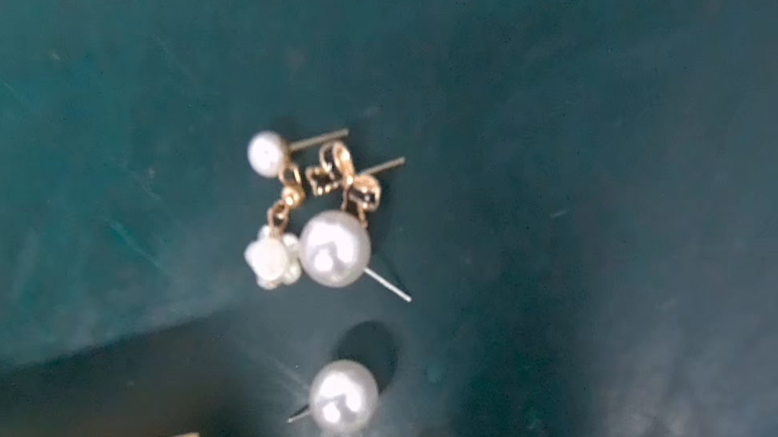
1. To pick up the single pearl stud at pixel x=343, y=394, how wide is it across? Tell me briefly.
Approximately 1.6 cm.
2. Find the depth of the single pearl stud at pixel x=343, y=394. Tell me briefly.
Depth: 12.9 cm.
